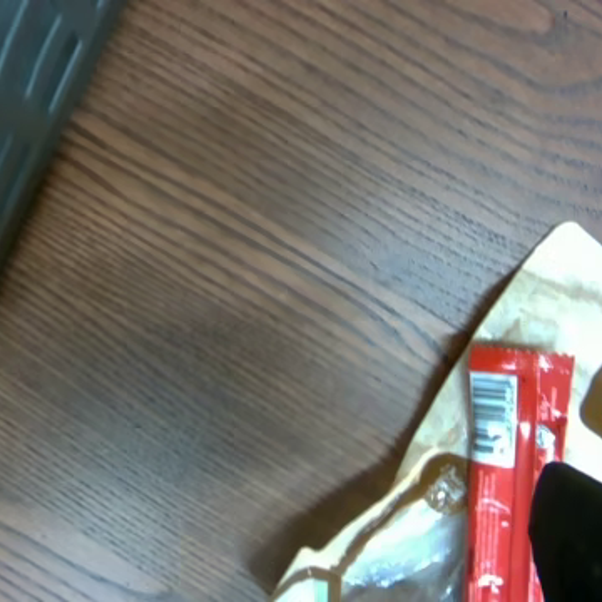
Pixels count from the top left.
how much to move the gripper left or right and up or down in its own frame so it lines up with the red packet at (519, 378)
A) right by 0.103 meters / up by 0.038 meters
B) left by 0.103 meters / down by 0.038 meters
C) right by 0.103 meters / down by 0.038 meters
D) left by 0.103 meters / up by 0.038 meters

C

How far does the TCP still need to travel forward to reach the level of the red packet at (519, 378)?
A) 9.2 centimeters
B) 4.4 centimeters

A

